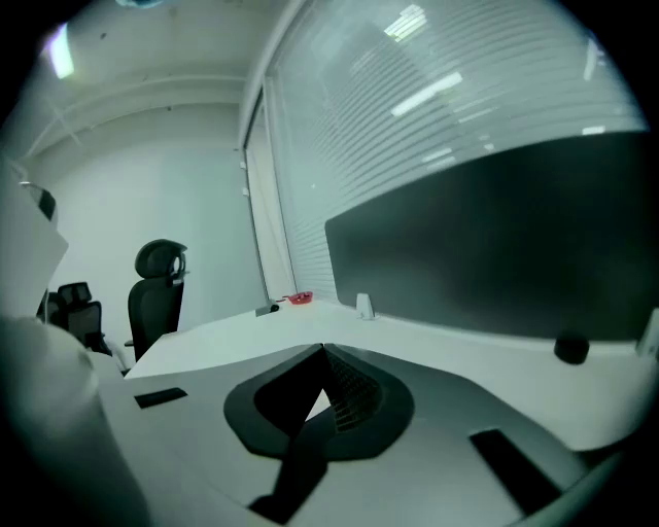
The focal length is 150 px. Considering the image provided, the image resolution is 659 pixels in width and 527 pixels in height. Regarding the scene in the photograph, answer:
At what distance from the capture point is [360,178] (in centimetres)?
32.8

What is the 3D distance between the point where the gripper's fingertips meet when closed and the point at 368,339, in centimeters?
20.2

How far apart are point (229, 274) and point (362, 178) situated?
1411 mm

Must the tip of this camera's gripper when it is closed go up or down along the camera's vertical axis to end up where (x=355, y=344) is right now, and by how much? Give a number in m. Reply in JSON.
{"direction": "down", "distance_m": 0.090}

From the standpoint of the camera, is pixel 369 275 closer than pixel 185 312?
Yes

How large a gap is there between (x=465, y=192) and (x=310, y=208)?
448 mm

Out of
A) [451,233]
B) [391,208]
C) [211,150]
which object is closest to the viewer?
[451,233]

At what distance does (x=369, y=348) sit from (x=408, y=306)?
105mm

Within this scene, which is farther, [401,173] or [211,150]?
[211,150]

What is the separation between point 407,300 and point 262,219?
1532mm

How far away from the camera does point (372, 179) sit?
0.306 metres

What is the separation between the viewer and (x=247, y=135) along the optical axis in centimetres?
120.4

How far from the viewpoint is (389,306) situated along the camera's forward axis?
299 mm

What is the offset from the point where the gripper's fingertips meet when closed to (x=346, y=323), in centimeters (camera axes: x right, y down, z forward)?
(5.2, 8.4, 24.1)

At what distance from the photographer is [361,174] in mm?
324

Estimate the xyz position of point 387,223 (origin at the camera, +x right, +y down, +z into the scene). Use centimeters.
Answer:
(10.9, -7.4, 26.5)

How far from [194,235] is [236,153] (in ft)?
3.240

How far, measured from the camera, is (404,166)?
24.3cm

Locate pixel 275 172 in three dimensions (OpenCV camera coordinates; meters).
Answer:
(-0.265, -0.475, 0.706)

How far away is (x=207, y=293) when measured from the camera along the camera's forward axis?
1.174m

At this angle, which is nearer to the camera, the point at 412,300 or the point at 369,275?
the point at 412,300

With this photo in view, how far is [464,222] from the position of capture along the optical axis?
16.4 centimetres

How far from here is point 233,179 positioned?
133.1cm

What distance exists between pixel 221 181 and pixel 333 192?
1.509 meters

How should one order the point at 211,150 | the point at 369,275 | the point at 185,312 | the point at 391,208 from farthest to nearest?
the point at 211,150
the point at 185,312
the point at 369,275
the point at 391,208

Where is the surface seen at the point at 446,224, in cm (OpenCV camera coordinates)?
(16.9, -5.7, 18.5)

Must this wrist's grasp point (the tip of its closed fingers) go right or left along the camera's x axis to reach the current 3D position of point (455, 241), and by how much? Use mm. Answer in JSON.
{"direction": "right", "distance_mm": 186}
